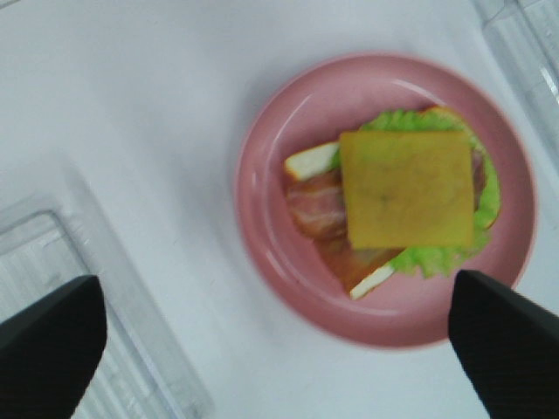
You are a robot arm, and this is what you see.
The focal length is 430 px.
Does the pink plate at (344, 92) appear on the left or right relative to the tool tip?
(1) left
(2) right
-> 2
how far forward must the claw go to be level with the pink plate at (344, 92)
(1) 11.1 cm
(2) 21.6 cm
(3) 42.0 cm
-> 2
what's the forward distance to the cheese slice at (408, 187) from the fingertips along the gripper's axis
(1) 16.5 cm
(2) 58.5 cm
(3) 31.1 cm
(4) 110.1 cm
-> 1
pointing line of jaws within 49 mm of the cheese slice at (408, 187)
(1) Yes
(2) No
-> 2
